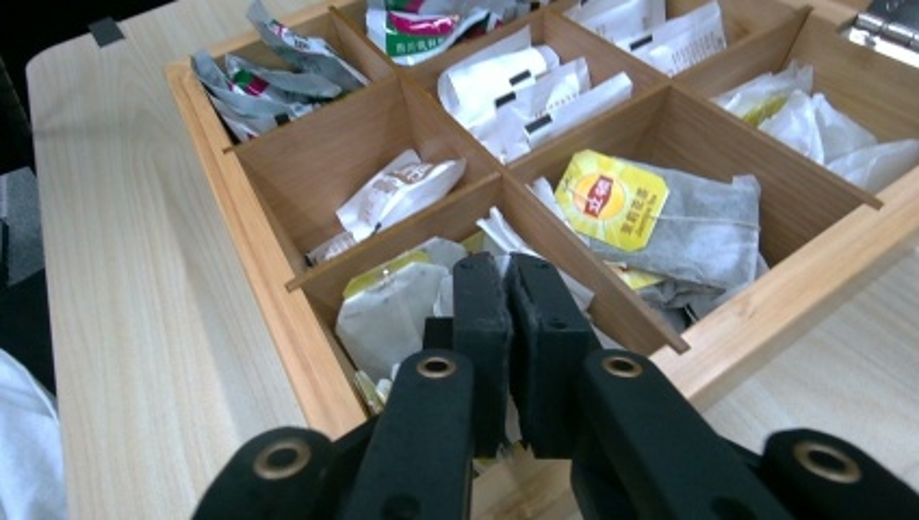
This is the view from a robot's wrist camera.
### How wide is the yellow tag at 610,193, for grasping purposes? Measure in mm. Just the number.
31

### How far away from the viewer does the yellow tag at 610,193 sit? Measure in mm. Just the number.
149

